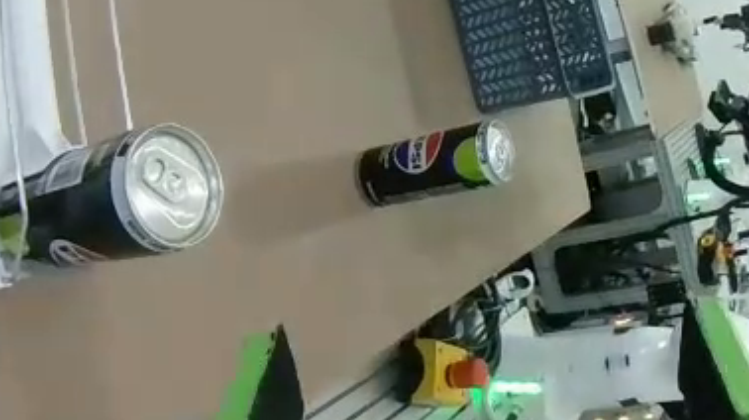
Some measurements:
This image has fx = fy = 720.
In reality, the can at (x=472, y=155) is 2.1 in wide.
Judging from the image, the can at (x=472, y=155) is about 5.7 in long.
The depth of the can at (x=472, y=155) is 23.4 in.
